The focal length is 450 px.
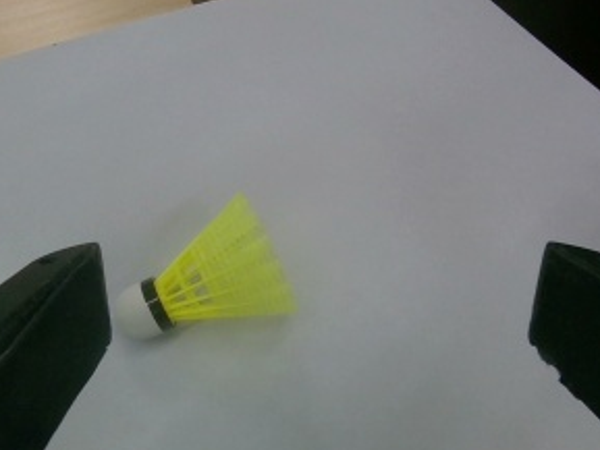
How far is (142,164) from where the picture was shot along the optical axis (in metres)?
0.26

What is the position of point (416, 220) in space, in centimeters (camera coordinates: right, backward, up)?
(7.6, -30.3, 0.3)

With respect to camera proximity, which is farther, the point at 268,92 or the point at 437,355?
the point at 268,92

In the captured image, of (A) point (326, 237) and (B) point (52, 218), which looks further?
(A) point (326, 237)

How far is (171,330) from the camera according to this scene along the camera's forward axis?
0.22m

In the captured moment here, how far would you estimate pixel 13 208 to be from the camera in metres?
0.23

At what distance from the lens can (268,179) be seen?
0.938ft

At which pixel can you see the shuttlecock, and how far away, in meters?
(212, 274), 0.202 meters

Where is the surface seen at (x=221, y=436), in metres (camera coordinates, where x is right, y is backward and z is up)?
(-0.037, -0.207, -0.099)

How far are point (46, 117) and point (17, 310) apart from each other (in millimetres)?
240

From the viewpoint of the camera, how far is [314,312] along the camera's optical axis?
0.824 ft

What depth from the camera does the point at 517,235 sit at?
1.057 ft

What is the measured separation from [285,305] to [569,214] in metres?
0.25

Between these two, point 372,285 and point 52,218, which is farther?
point 372,285

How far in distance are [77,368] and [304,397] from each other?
6.68 inches

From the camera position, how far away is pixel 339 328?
0.821ft

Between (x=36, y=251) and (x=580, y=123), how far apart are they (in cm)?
43.2

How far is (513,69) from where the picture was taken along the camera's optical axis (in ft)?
1.37
